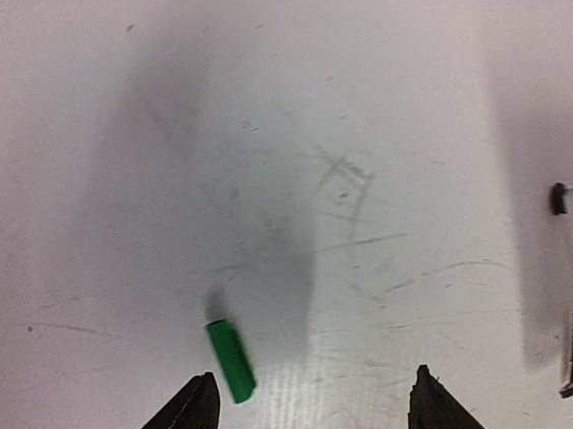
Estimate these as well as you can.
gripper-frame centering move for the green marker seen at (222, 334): Left 4.6 centimetres / down 3.2 centimetres.
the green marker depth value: 15.7 centimetres.
